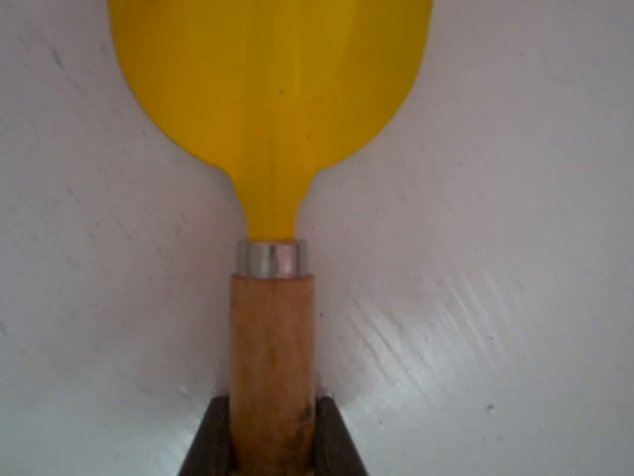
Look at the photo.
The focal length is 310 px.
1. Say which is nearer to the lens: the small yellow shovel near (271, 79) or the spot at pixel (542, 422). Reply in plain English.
Should be the small yellow shovel near (271, 79).
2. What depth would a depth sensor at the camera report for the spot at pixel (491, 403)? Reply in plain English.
About 4.2 in.
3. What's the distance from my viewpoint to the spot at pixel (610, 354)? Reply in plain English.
4.3 in, roughly.
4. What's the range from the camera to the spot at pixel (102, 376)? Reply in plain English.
Depth: 3.5 in.
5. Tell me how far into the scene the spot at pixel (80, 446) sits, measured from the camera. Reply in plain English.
Somewhere near 3.6 in.
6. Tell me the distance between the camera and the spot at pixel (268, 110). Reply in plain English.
The camera is 3.0 in from the spot at pixel (268, 110).
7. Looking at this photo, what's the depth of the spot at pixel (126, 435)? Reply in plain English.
About 3.7 in from the camera.
